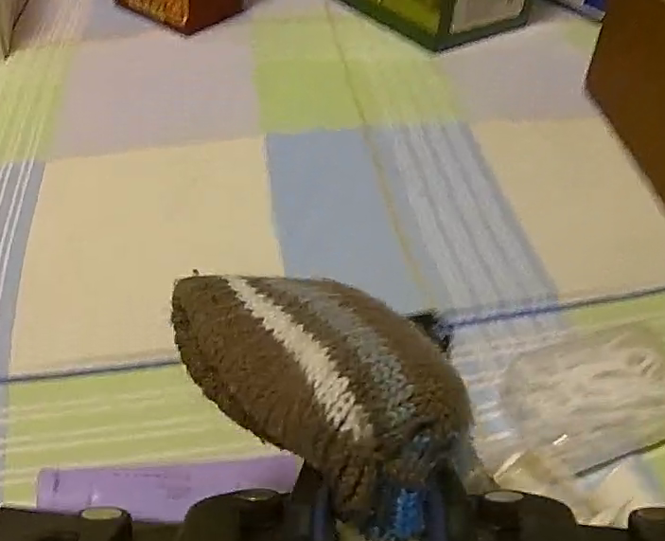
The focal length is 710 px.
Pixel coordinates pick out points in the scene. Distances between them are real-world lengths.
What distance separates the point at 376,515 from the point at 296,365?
0.092 feet

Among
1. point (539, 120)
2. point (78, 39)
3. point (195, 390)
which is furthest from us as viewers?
point (78, 39)

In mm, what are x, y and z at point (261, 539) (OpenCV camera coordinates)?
(-10, 38, 95)

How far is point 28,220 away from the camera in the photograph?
1.282ft

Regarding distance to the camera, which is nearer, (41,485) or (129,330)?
(41,485)

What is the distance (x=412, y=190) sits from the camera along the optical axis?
428 mm

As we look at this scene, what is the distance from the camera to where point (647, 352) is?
1.031ft

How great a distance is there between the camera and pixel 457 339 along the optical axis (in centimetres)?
35.0

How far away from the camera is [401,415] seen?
106 millimetres

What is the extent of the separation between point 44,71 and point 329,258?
0.297 m

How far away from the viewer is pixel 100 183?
0.417 m

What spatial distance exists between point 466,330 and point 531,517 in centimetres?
26.6

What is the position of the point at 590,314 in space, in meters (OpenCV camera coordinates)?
(0.140, 0.023, 0.366)

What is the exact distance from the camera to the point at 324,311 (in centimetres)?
12.4

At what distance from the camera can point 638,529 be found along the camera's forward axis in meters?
0.087

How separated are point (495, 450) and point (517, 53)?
38.7 cm

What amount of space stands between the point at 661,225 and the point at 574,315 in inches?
4.58

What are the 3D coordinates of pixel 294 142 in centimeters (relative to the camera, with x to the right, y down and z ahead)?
(-2.5, -8.3, 45.5)

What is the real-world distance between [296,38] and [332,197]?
20.5 centimetres

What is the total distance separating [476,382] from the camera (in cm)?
33.1

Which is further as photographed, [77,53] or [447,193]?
[77,53]

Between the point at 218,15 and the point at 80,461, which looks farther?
the point at 218,15

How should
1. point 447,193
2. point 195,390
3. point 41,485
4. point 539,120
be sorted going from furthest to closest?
point 539,120 > point 447,193 > point 195,390 > point 41,485
